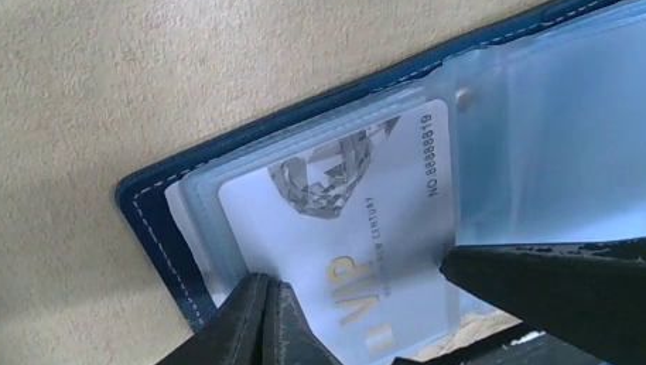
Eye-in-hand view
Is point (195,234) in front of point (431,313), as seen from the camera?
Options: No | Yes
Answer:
Yes
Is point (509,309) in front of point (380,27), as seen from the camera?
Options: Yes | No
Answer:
No
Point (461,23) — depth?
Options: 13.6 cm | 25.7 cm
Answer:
13.6 cm
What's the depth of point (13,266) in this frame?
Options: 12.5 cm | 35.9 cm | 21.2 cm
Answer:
12.5 cm
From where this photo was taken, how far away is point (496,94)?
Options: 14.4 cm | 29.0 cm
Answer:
14.4 cm
